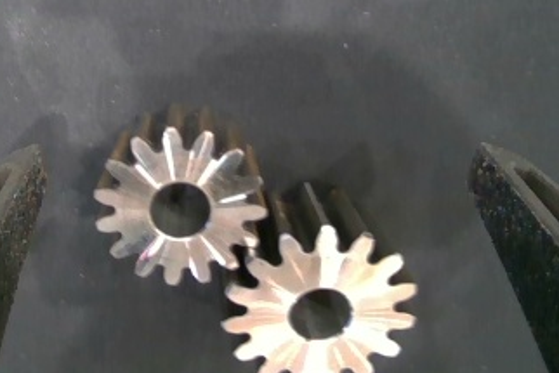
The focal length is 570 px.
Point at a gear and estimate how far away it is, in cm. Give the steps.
Location: (318, 307)
Opposite edges: (287, 370), (362, 225)
Apparent size = sqrt((362 - 287)^2 + (370 - 225)^2) = 163 px
Actual size: about 4.4 cm
Depth = focal length * actual size / apparent size = 570 * 4.4 / 163 = 15.4 cm
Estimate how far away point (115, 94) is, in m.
0.15
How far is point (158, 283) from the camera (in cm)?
17.5
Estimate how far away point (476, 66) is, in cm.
15.0
